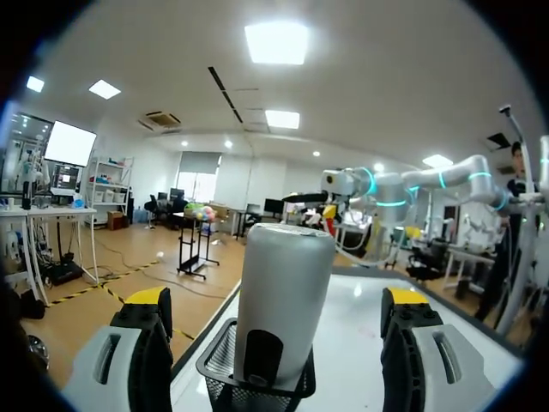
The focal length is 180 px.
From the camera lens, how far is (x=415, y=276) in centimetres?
175.7

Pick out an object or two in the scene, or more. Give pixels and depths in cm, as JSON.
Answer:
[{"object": "inspection probe", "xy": [283, 296], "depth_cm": 7.9}]

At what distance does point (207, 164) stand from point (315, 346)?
212.80 inches

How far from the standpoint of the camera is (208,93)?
2277 millimetres

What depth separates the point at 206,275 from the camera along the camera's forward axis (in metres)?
2.157

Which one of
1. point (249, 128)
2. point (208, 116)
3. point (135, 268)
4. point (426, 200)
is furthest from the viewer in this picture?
point (426, 200)

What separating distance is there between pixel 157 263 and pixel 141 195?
3.181 meters

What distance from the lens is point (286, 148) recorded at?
173.39 inches

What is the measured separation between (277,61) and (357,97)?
1.222 m

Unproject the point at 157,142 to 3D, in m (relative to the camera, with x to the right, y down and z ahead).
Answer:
(-3.527, -2.046, 4.131)

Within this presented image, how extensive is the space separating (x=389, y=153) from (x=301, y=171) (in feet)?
8.051

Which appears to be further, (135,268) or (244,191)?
(244,191)

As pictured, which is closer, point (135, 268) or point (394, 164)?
point (135, 268)

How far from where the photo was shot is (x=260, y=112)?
2.929 meters

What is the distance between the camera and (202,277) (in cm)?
204.7

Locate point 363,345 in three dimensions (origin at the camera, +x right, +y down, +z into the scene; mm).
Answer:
(145, 229, 225)

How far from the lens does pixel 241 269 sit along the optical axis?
2685mm

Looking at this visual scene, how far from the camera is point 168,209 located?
439.7cm
